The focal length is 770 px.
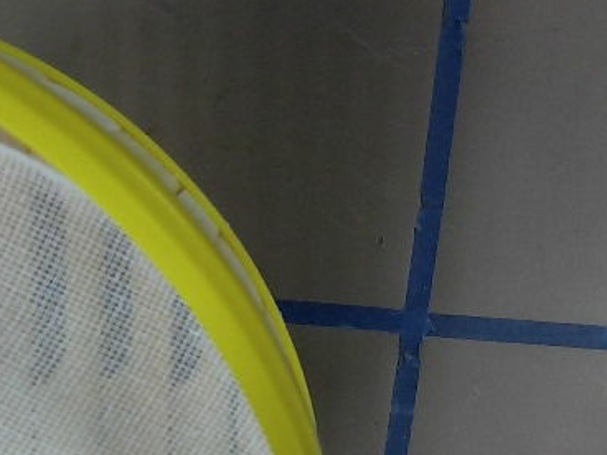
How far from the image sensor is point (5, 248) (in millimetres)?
161

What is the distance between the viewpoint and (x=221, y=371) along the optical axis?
0.525 ft

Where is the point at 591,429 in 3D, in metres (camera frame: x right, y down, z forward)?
(0.120, 0.085, 0.324)

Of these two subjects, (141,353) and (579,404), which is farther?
(579,404)

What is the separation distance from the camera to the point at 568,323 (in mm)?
315

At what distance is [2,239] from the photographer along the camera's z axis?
16.0 centimetres

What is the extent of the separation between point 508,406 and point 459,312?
0.153 feet

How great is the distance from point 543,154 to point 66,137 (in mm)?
224

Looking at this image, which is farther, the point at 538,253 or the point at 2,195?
the point at 538,253

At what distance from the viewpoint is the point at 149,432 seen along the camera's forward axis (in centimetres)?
16.9

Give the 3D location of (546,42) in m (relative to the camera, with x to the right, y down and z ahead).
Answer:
(0.090, -0.069, 0.296)

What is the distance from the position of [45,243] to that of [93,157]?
0.046 metres

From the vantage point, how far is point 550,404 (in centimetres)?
32.1

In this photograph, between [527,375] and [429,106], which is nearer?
[429,106]

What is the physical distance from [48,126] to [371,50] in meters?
0.191

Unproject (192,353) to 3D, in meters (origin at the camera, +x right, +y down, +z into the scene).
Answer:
(-0.024, 0.027, 0.161)

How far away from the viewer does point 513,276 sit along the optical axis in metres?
0.311

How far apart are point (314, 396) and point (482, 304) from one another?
0.255 feet

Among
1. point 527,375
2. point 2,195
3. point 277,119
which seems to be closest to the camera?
point 2,195

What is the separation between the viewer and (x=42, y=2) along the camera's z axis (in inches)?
11.11

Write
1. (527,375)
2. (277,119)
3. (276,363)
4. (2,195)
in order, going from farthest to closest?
(527,375), (277,119), (2,195), (276,363)

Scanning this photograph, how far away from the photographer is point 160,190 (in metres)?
0.126

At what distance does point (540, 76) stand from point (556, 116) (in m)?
0.016
